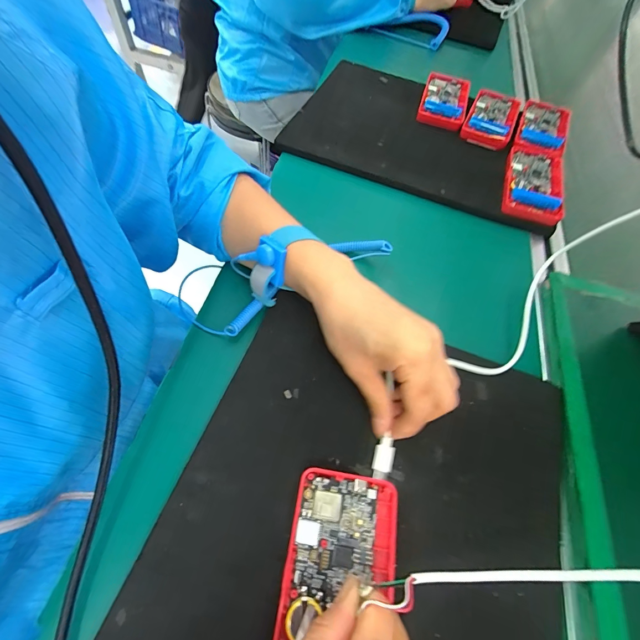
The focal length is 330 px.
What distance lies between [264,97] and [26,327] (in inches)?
30.99

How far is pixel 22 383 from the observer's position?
16.1 cm

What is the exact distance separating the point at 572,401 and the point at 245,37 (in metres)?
0.862

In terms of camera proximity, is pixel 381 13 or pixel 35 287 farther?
pixel 381 13

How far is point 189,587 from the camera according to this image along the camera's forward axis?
189mm

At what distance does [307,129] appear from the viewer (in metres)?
0.422

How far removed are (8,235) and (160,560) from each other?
0.190 meters

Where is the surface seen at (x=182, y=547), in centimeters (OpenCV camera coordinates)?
(-8.2, 13.6, 19.9)

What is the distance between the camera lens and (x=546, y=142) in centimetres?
43.6

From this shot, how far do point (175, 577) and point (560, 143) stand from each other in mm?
598

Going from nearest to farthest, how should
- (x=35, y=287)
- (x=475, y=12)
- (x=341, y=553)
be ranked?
(x=35, y=287) → (x=341, y=553) → (x=475, y=12)

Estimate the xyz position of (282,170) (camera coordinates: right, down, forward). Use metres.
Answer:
(-0.049, -0.195, 0.433)

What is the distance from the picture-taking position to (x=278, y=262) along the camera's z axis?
0.812 feet

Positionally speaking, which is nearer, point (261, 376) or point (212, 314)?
point (261, 376)

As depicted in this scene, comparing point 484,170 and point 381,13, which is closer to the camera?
point 484,170

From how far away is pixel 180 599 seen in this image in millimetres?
187

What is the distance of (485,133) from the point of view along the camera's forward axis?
17.39 inches

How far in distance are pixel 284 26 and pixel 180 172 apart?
546 millimetres

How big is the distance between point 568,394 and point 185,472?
0.301 m

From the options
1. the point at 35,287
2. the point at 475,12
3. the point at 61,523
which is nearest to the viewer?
the point at 35,287

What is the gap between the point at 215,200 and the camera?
0.276m

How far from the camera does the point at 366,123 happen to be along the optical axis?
0.442 meters

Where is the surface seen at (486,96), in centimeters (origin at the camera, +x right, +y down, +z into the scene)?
(24.4, -32.8, 48.9)
